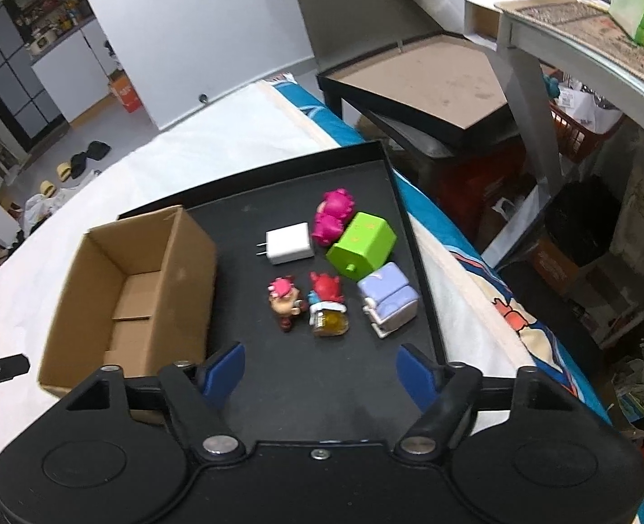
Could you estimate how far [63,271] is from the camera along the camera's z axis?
0.486 metres

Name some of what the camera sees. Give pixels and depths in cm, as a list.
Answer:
- black-framed board (423,81): 57.9 cm
- pink-haired doll (284,300): 32.0 cm
- tray (311,397): 29.5 cm
- metal shelf (528,59): 23.5 cm
- lilac toy (387,299): 28.6 cm
- white charger (289,242): 37.0 cm

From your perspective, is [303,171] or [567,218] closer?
[303,171]

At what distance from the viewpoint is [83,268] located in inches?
13.14

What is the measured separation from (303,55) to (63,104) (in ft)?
6.736

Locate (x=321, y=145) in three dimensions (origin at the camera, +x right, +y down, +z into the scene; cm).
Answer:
(0.0, -17.2, 47.8)

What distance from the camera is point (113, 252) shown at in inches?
14.58

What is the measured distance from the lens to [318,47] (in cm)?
67.4

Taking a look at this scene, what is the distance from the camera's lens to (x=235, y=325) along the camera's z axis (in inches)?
13.82

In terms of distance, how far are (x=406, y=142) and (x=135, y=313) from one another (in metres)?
0.469

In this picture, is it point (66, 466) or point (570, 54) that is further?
point (570, 54)

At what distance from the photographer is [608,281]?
0.672 m

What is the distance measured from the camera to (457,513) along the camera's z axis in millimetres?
38

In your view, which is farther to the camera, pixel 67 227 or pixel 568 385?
pixel 67 227

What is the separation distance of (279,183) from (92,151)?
1857 mm

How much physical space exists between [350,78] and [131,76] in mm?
1207

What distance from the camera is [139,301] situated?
38.3 cm

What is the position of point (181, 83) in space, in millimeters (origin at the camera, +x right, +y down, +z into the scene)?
(-681, -868, 1366)
